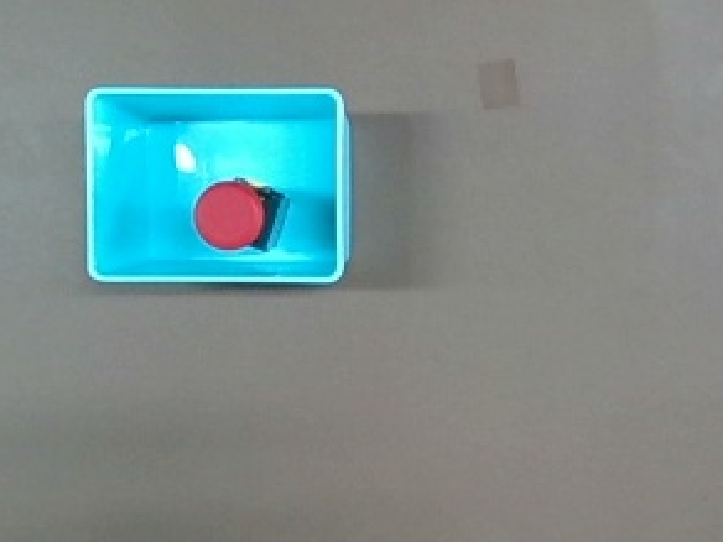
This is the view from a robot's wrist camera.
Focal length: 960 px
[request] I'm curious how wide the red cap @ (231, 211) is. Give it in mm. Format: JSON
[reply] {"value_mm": 41}
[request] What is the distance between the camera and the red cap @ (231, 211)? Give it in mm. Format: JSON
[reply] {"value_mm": 537}
